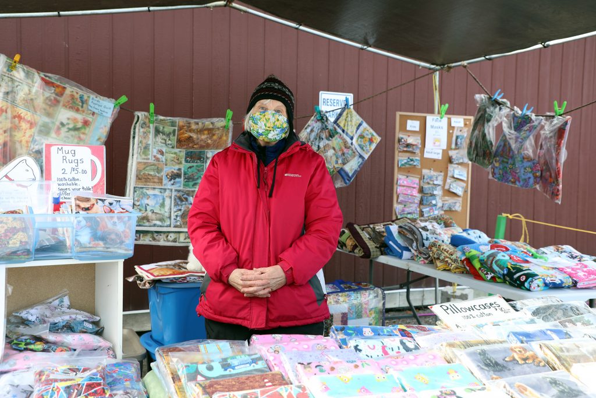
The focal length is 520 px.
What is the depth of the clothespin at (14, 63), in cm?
275.0
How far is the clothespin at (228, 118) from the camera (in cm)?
356.6
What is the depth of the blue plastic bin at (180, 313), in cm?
269.7
